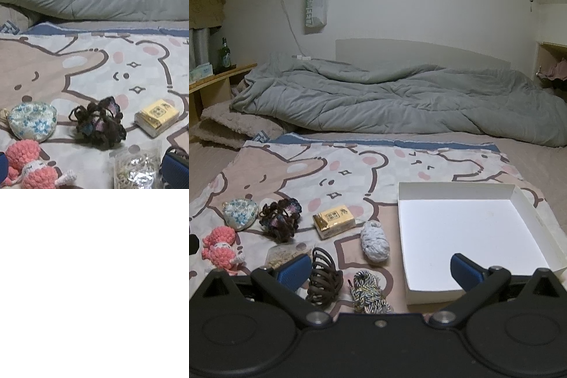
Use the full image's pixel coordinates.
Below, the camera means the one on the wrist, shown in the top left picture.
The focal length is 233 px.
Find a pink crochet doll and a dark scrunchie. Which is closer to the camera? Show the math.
Pink crochet doll: at (32, 169), depth ≈ 32.1 cm
Dark scrunchie: at (100, 123), depth ≈ 39.0 cm
Depths: 32.1 < 39.0
Answer: pink crochet doll
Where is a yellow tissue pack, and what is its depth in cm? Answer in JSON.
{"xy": [157, 117], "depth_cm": 41.2}
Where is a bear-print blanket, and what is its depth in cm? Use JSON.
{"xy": [86, 66], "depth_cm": 59.1}
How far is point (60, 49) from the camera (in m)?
0.658
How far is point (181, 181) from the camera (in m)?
0.108
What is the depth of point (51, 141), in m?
0.415
